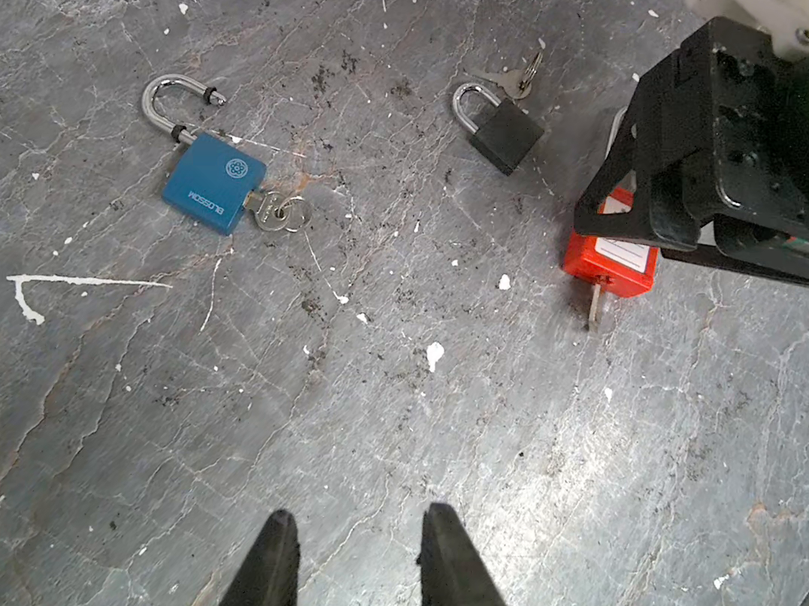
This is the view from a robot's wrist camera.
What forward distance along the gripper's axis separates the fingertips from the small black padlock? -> Approximately 0.208 metres.
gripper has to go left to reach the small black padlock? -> No.
